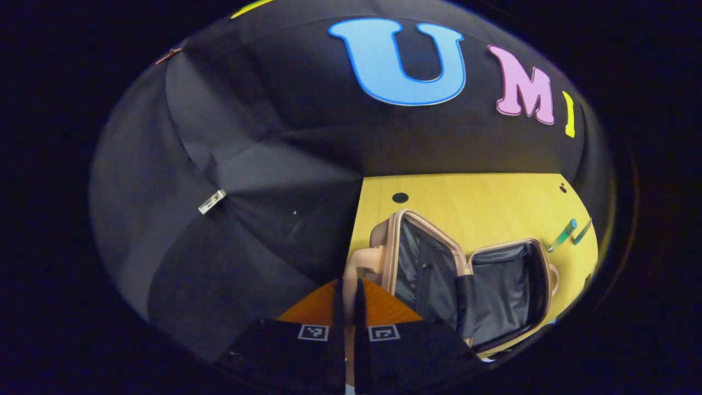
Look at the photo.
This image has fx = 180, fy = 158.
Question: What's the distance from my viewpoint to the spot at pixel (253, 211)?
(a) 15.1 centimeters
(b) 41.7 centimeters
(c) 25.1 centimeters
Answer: (b) 41.7 centimeters

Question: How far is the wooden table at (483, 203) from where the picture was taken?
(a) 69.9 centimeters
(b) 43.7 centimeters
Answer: (b) 43.7 centimeters

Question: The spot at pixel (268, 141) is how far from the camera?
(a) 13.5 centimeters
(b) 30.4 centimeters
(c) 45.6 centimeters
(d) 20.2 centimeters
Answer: (c) 45.6 centimeters

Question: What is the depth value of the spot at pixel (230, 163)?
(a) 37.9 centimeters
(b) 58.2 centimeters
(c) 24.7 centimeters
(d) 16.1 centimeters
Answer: (a) 37.9 centimeters

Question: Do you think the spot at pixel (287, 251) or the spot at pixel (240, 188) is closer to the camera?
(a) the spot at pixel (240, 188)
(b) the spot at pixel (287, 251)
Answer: (a) the spot at pixel (240, 188)

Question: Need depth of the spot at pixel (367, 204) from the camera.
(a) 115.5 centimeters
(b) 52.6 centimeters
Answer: (b) 52.6 centimeters

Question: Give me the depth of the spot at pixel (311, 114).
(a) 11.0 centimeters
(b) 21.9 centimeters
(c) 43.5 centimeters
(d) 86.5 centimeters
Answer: (c) 43.5 centimeters

